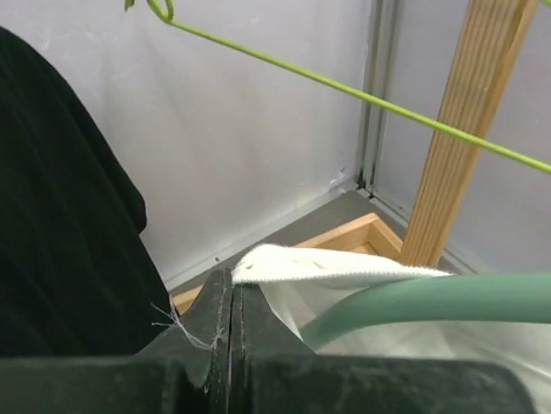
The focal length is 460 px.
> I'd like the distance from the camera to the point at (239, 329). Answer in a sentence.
Measured from the camera, the point at (239, 329) is 94 millimeters away.
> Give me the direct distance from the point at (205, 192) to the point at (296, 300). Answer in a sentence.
The distance separating the point at (205, 192) and the point at (296, 300) is roughly 525 millimeters.
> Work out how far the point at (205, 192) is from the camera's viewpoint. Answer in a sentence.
The distance between the lens and the point at (205, 192) is 652 millimeters.
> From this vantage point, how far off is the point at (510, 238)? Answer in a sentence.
The camera depth at the point at (510, 238) is 649 millimeters.
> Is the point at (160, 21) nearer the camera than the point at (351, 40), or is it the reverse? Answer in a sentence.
Looking at the point at (160, 21) and the point at (351, 40), what sits nearer the lens is the point at (160, 21).
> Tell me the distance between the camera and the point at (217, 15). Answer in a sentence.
The point at (217, 15) appears at a camera distance of 515 millimeters.
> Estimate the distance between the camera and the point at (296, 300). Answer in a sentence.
Measured from the camera, the point at (296, 300) is 141 millimeters away.
